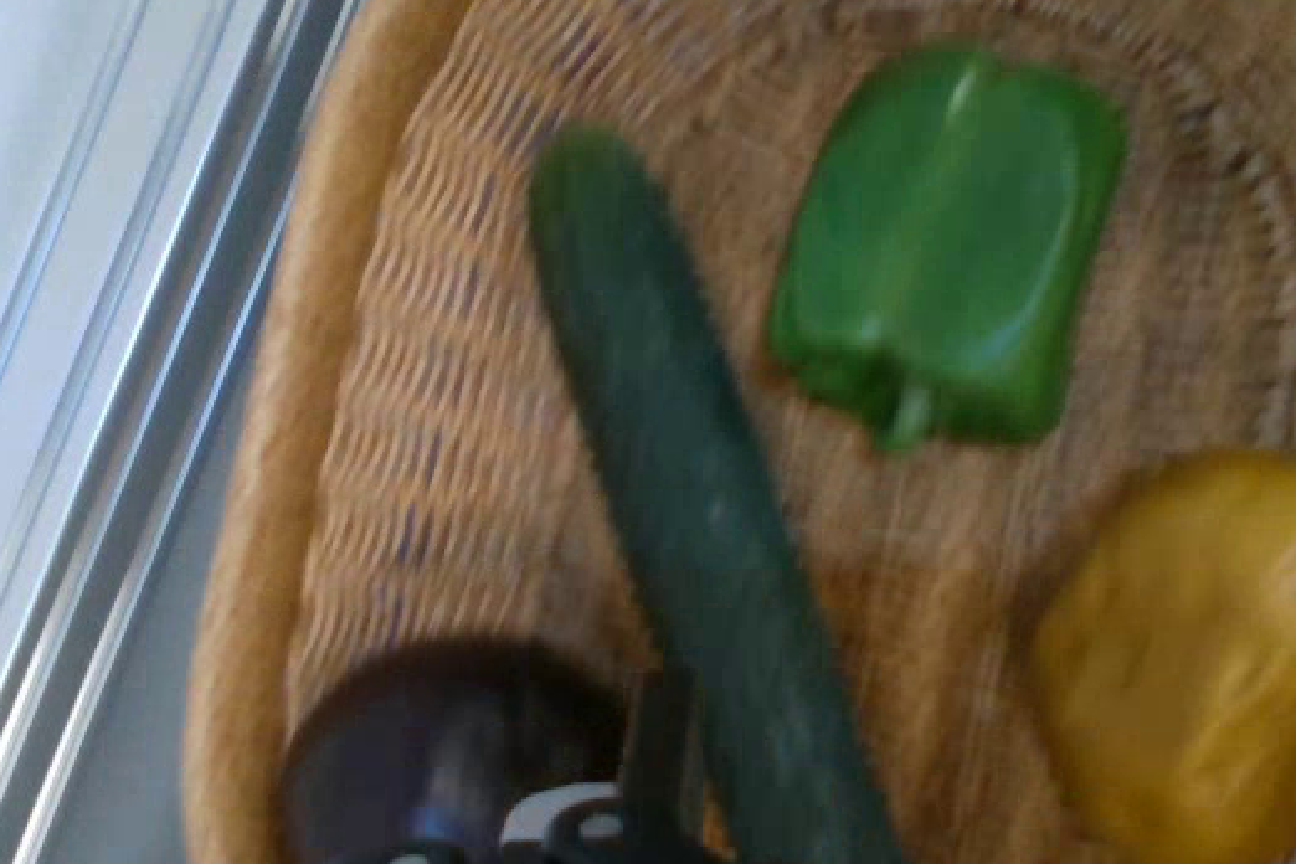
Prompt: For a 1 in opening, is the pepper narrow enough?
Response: Nope

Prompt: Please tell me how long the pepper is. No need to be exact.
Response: About 3 in

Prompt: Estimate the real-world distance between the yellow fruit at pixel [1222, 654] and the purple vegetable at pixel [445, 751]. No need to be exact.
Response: About 6 in

